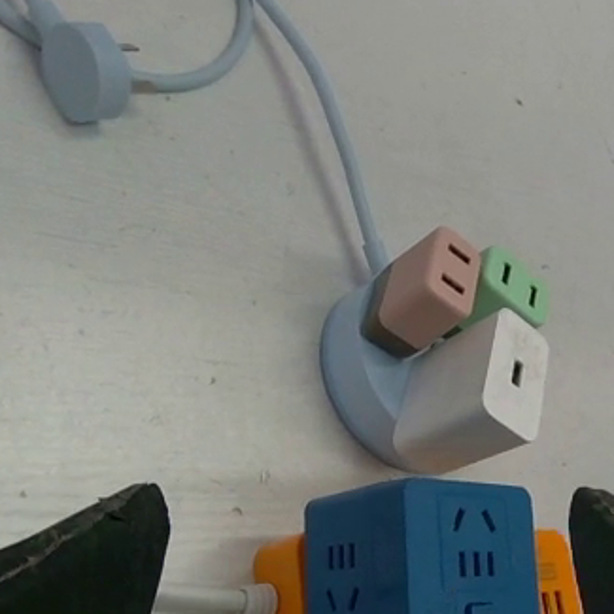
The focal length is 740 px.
**Question:** Give me the side offset to the cube at 418,573, measured from the fingertips. In cm, please. Number only. Positive means left. It may not be in the frame, in which case answer "skip".
**Answer:** -1.3

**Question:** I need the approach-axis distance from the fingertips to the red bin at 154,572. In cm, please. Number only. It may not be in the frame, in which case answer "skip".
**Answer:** skip

